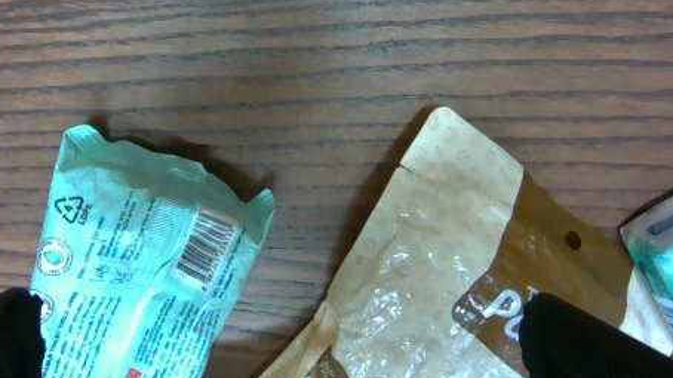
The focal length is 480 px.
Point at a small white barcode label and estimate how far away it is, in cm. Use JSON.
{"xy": [215, 229], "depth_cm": 16.8}
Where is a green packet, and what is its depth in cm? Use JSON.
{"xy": [153, 233], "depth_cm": 16.6}
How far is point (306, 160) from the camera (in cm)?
18.5
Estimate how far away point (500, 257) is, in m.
0.164
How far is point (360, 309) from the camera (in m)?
0.172
